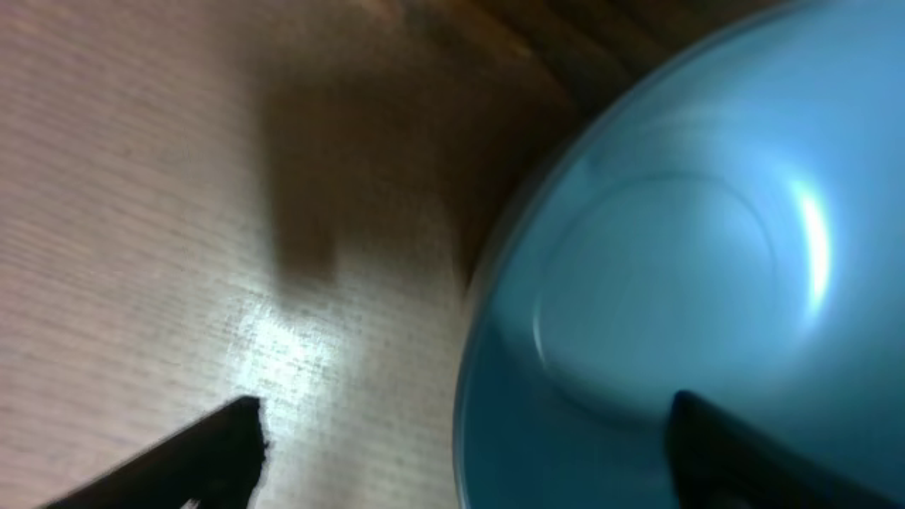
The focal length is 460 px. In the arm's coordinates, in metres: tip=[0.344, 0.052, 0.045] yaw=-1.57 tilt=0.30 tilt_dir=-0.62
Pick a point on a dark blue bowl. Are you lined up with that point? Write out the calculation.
Dark blue bowl: at (707, 283)
Where the gripper would land: (421, 323)
Offset right in the picture ≈ 0.100 m
Offset up in the picture ≈ 0.011 m
Picture right, in the arm's axes = (cos(yaw), sin(yaw)) = (cos(-1.57), sin(-1.57)) = (0.001, -1.000)
Picture up, in the arm's axes = (-sin(yaw), cos(yaw)) = (1.000, 0.001)
Move = offset right × picture right + offset up × picture up = 0.100 × (0.001, -1.000) + 0.011 × (1.000, 0.001) = (0.011, -0.100) m
Goal = tip + move = (0.344, 0.052) + (0.011, -0.100) = (0.355, -0.048) m
Distance to move = √(0.011² + (-0.100)²) = 0.101 m
Lined up (within 0.02 m)? 0.101 ≥ 0.02, so no
